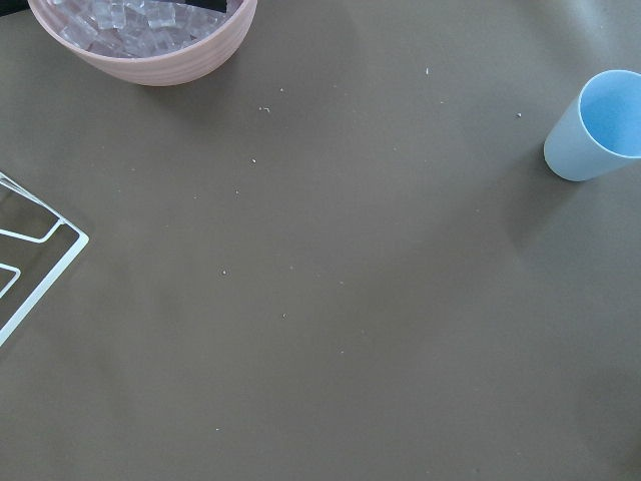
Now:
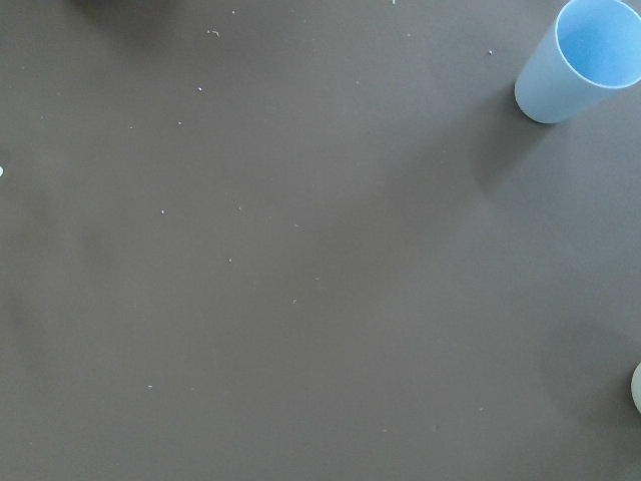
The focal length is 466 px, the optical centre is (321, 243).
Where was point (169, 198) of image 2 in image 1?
[230, 260]
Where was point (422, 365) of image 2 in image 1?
[461, 412]
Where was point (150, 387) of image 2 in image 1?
[216, 431]
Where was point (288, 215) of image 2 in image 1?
[335, 274]
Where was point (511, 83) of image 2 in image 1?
[540, 144]
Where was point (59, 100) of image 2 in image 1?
[134, 175]
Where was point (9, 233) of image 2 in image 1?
[95, 294]
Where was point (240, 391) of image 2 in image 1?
[295, 435]
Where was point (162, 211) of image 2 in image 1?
[224, 272]
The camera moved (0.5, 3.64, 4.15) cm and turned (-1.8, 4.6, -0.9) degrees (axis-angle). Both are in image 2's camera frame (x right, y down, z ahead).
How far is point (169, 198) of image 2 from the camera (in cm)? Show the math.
Same point in image 1: (230, 260)
Lens distortion: small
With the camera's turn undone = (230, 260) rotated by (1.8, -4.6, 0.9) degrees = (190, 244)
Shift in y = 244 - 198 = 46 px
Pixels from centre = 244 - 243 = 1 px
Depth = (focal length * move down - pixels from centre * move ahead) / shift = (466 * 3.64 - 1 * 4.15) / 46 = (1696.24 - 4.15) / 46 = 1692.09 / 46 = 36.8 cm
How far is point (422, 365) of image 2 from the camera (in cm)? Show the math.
Same point in image 1: (461, 412)
Lens distortion: small
With the camera's turn undone = (461, 412) rotated by (1.8, -4.6, 0.9) degrees = (417, 394)
Shift in y = 394 - 365 = 29 px
Pixels from centre = 394 - 243 = 151 px
Depth = (focal length * move down - pixels from centre * move ahead) / shift = (466 * 3.64 - 151 * 4.15) / 29 = (1696.24 - 626.65) / 29 = 1069.59 / 29 = 36.9 cm
